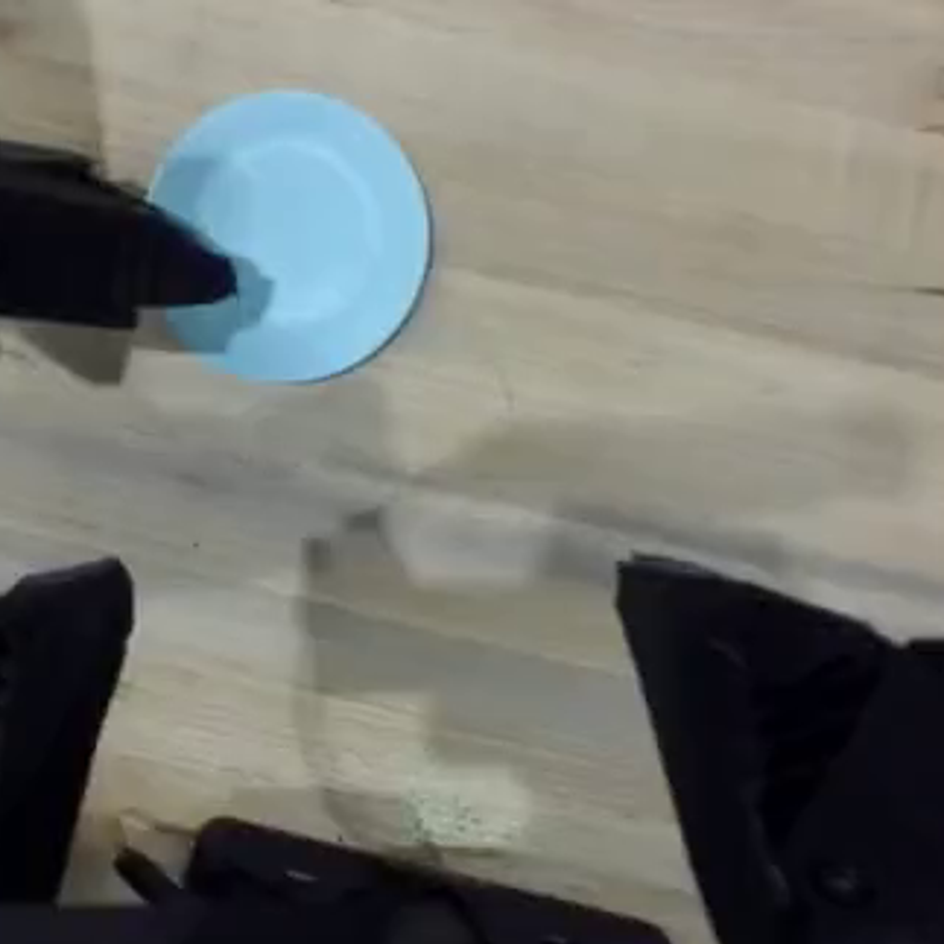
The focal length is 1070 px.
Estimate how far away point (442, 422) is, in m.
0.434
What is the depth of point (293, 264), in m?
0.427
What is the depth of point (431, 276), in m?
0.430
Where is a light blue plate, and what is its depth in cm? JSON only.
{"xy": [284, 176], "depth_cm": 42.5}
